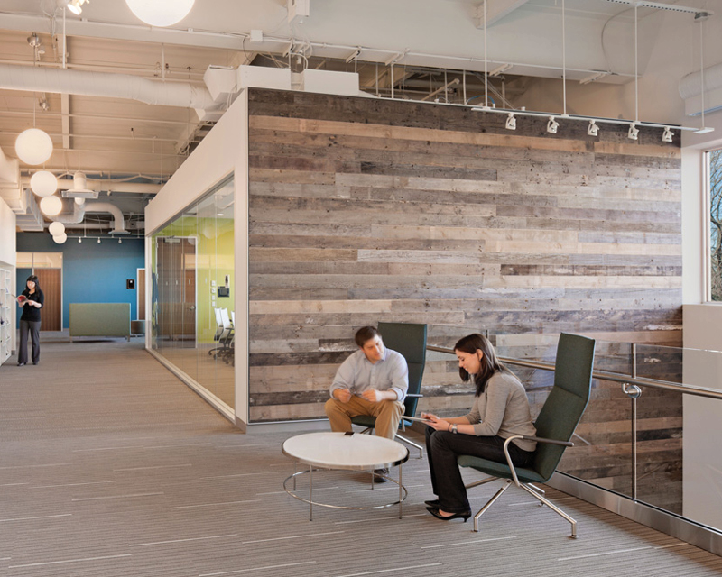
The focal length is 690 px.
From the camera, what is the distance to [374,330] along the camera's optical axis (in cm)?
522

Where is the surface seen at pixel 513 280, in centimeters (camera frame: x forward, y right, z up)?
(753, 167, 8)

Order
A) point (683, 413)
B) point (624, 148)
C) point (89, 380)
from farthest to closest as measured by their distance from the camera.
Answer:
point (89, 380), point (624, 148), point (683, 413)

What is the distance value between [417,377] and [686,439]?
7.43 feet

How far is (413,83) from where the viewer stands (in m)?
9.72

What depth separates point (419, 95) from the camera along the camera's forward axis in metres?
10.2

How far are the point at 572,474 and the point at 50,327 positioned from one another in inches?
908

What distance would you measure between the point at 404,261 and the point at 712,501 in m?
3.90

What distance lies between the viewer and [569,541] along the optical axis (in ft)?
12.5

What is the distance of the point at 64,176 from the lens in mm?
16953

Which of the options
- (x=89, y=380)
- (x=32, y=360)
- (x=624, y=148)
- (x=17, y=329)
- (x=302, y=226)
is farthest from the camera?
(x=17, y=329)

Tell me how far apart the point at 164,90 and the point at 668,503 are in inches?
271

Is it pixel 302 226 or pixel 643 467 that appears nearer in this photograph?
pixel 643 467

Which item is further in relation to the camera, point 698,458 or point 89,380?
point 89,380

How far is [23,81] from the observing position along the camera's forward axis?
7480mm

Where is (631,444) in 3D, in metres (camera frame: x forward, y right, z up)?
(4.32, 1.71, -0.99)

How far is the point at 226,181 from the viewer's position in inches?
300

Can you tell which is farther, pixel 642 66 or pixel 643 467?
pixel 642 66

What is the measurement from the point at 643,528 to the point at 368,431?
222cm

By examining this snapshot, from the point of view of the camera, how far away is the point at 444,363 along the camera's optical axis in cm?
625

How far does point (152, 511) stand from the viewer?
4.35 meters

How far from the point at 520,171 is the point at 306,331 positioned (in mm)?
2931

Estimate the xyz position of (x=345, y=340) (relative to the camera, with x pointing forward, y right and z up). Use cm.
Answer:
(693, -16, -52)
